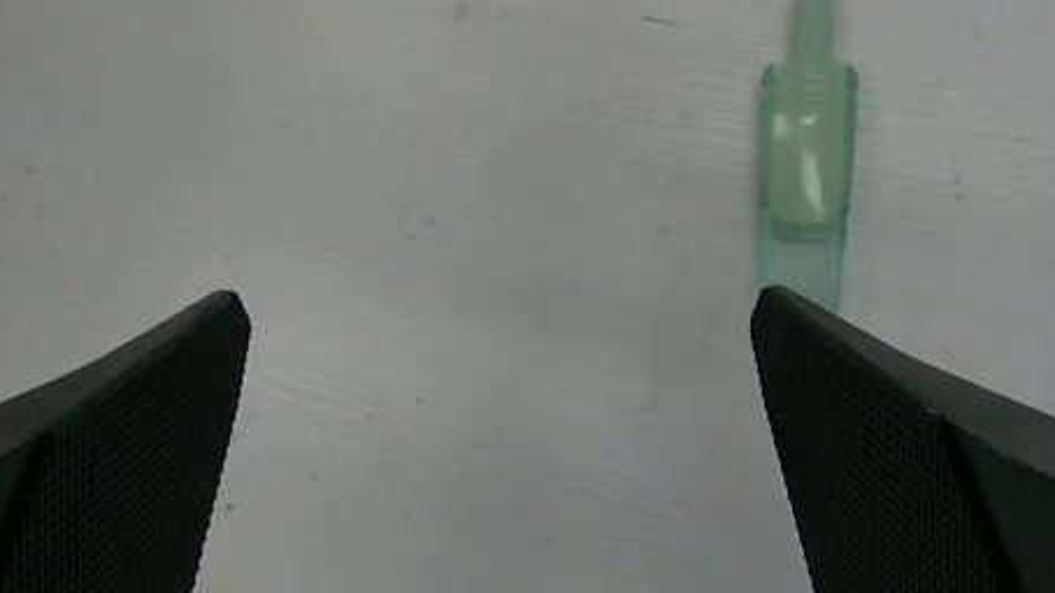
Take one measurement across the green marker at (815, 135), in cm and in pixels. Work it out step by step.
Physical span ~ 2.5 cm
Edges: (761, 131), (854, 138)
Span in the image = sqrt((854 - 761)**2 + (138 - 131)**2) = 93 px
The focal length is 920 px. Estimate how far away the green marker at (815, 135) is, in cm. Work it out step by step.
Depth = focal length * physical span / span in the image = 920 * 2.5 / 93 = 24.7 cm
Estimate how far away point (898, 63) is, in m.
0.26
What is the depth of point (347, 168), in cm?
29.9
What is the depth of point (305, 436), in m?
0.30
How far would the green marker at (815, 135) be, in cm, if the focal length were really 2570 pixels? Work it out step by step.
Depth = focal length * physical span / span in the image = 2570 * 2.5 / 93 = 69.1 cm
